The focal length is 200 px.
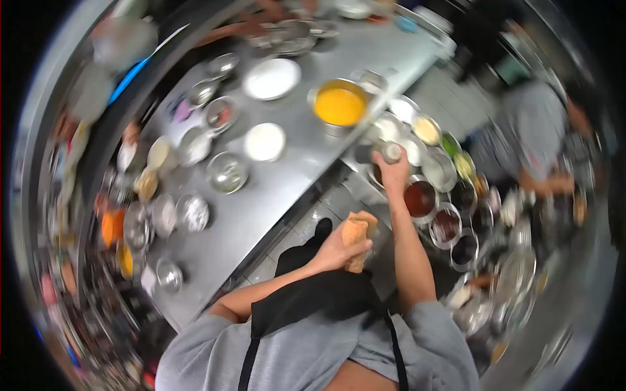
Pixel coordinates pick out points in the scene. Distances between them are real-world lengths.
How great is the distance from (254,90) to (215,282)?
2.691 feet

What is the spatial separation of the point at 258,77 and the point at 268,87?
0.289ft

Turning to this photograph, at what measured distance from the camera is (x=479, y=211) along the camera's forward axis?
73.7cm

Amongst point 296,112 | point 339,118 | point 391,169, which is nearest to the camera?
point 391,169

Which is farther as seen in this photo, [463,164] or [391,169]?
[463,164]

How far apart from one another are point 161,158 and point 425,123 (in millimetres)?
1156

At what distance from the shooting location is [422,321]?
0.273 m

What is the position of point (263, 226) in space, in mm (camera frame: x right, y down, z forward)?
(-198, 95, 707)

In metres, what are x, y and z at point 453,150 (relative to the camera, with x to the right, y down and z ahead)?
(0.570, -0.208, 0.689)

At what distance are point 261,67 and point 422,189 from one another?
0.902 metres

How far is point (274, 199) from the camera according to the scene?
0.723 m

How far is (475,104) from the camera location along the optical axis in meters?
1.573

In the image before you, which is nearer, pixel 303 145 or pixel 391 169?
pixel 391 169

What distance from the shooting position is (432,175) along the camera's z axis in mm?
704

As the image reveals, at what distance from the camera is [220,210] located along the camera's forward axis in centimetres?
72.1

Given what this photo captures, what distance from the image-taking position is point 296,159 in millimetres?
758

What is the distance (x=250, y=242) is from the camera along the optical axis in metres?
0.700

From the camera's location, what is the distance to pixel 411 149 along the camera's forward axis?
0.725 metres

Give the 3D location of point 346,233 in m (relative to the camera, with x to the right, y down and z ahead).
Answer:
(0.056, 0.065, 0.386)

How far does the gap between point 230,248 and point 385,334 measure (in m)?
0.646

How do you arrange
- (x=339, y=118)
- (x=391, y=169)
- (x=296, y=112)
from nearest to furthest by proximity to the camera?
1. (x=391, y=169)
2. (x=339, y=118)
3. (x=296, y=112)

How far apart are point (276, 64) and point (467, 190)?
3.226 feet
